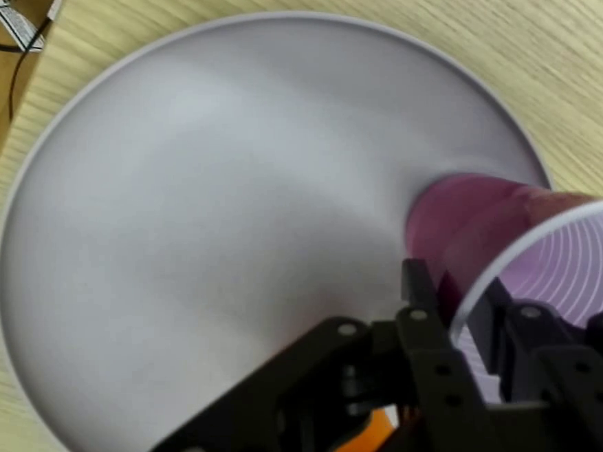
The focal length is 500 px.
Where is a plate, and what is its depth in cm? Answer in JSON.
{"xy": [228, 170], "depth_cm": 22.3}
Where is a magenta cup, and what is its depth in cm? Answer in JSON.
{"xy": [591, 255], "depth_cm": 21.4}
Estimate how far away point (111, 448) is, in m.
0.255
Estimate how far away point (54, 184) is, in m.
0.212
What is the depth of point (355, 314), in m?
0.258
